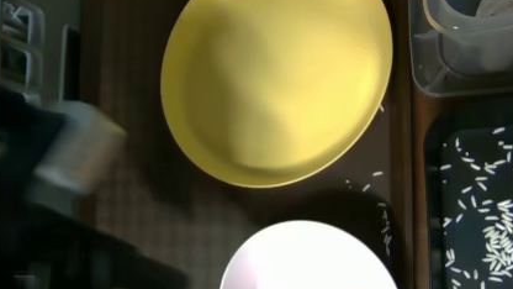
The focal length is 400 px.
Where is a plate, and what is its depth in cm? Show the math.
Location: (279, 58)
Edges: (162, 75), (389, 75)
Size in the image = 389 − 162 = 227 px
Real size ≈ 18.3 cm
Distance from the camera = focal length × real size / size in the image = 400 × 18.3 / 227 = 32.2 cm
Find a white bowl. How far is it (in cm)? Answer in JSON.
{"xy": [300, 266], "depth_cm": 29.9}
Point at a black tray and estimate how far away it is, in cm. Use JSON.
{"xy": [479, 116], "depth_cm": 25.7}
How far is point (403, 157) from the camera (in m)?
0.276
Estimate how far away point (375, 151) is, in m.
0.285
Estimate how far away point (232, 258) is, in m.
0.302
